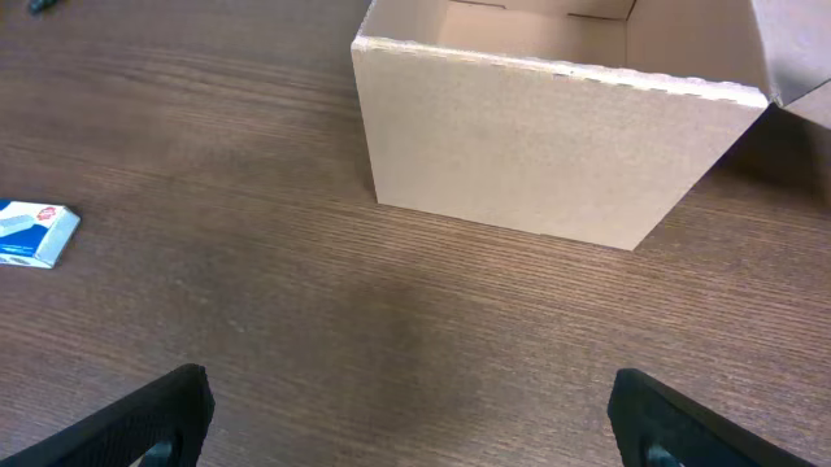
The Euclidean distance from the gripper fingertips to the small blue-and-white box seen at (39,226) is 0.23 m.
